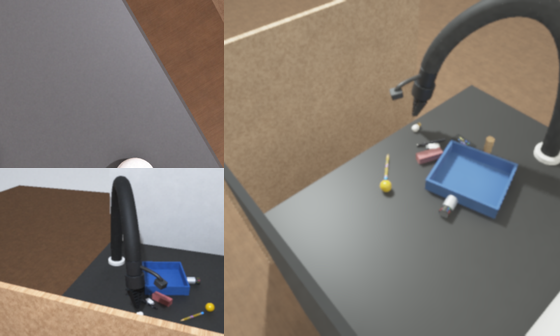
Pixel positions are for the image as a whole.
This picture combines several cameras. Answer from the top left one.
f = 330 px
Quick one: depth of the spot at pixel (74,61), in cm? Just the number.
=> 17.7
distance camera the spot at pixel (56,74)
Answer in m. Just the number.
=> 0.177
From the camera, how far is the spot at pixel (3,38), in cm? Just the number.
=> 17.3
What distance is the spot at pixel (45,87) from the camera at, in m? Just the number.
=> 0.177
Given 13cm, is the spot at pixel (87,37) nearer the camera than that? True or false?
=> false
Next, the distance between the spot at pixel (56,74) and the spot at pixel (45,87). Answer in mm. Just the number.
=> 9
